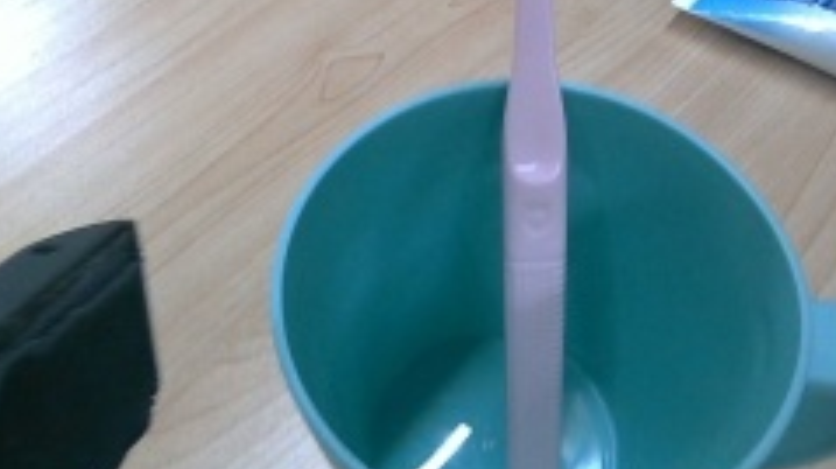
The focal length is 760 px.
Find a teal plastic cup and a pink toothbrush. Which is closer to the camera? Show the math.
Teal plastic cup: at (676, 320), depth ≈ 16.9 cm
Pink toothbrush: at (529, 194), depth ≈ 14.4 cm
Compare the depths: 14.4 < 16.9
Closer: pink toothbrush
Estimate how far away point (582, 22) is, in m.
0.297
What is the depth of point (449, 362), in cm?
21.6
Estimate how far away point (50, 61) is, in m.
0.276
